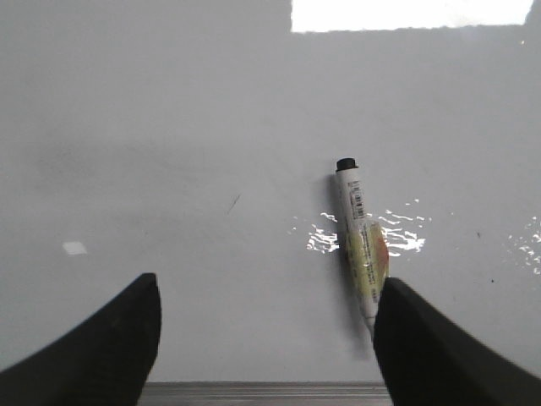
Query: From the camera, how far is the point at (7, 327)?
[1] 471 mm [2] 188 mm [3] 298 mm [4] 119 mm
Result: 3
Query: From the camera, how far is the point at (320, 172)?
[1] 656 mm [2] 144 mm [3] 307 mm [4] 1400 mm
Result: 3
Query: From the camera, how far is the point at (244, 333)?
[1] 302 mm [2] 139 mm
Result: 1
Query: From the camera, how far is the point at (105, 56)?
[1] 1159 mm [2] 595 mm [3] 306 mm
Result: 3
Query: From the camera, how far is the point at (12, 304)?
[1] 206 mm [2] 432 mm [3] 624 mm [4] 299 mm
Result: 4
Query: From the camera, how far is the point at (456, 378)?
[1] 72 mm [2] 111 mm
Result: 1
